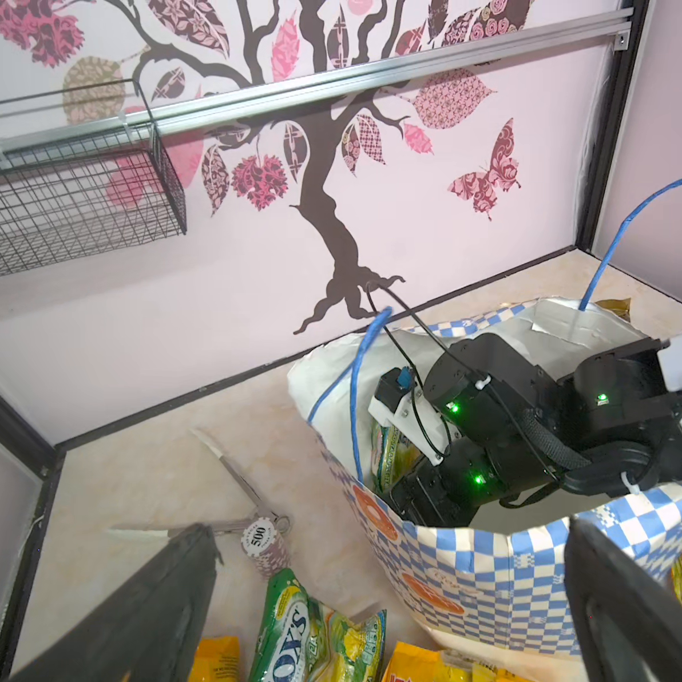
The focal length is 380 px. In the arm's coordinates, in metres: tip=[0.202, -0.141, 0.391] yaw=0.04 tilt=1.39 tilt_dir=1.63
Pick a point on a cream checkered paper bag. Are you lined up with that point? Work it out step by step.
Cream checkered paper bag: at (479, 585)
Where the gripper would land if lowered vertically: below the image
Offset right in the image ≈ 0.038 m
Offset up in the image ≈ 0.052 m
Image right, in the arm's axes = (cos(yaw), sin(yaw)) = (cos(0.04), sin(0.04)) = (0.999, 0.040)
Image up, in the arm's axes = (-sin(yaw), cos(yaw)) = (-0.040, 0.999)
Move = offset right × image right + offset up × image up = 0.038 × (0.999, 0.040) + 0.052 × (-0.040, 0.999) = (0.036, 0.053) m
Goal = tip + move = (0.202, -0.141) + (0.036, 0.053) = (0.238, -0.088) m
Length of the move = √(0.036² + 0.053²) = 0.064 m
Lined up (within 0.02 m)? 0.064 ≥ 0.02, so no
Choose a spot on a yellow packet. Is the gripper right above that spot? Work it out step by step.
Yellow packet: at (215, 663)
Where the gripper would land if lowered vertically: below the image
Offset right in the image ≈ -0.199 m
Offset up in the image ≈ 0.063 m
Image right, in the arm's axes = (cos(yaw), sin(yaw)) = (cos(0.04), sin(0.04)) = (0.999, 0.040)
Image up, in the arm's axes = (-sin(yaw), cos(yaw)) = (-0.040, 0.999)
Move = offset right × image right + offset up × image up = -0.199 × (0.999, 0.040) + 0.063 × (-0.040, 0.999) = (-0.201, 0.055) m
Goal = tip + move = (0.202, -0.141) + (-0.201, 0.055) = (0.001, -0.086) m
Length of the move = √((-0.201)² + 0.055²) = 0.208 m
Lined up (within 0.02 m)? 0.208 ≥ 0.02, so no
